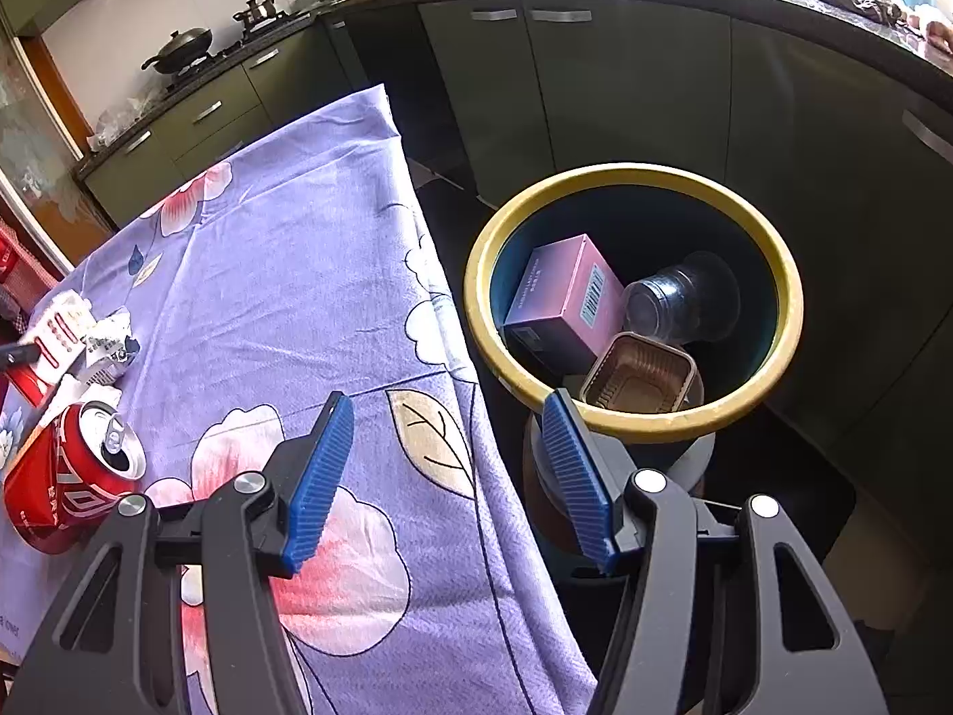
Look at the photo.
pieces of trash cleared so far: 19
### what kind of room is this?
it looks like a kitchen, with green cabinets and a stove along the counter.

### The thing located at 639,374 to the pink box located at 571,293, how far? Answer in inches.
approximately 3.3 inches

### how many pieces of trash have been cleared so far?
19 pieces

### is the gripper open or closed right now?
it's open

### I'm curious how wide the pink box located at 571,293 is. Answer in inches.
approximately 3.3 inches

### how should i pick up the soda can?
grip it gently around the sides and keep it upright, since it's thin metal and could dent or spill.

